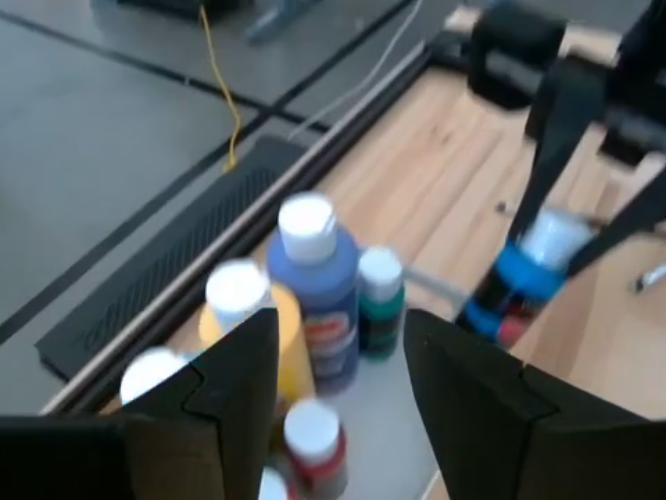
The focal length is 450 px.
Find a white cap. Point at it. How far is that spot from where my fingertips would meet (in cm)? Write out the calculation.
Where the fingertips would meet: at (345, 332), depth ≈ 11.0 cm
White cap: at (307, 215), depth ≈ 21.8 cm
Ahead = object depth - fingertip depth = 21.8 - 11.0 = 10.8 cm
Right of the fingertips ≈ -0.8 cm
Down from the fingertips ≈ -3.8 cm
Distance = sqrt(ahead^2 + right^2 + down^2) = sqrt(10.8^2 + (-0.8)^2 + (-3.8)^2) = 11.5 cm
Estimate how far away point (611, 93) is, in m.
0.216
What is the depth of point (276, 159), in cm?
74.0
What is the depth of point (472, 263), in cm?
39.6
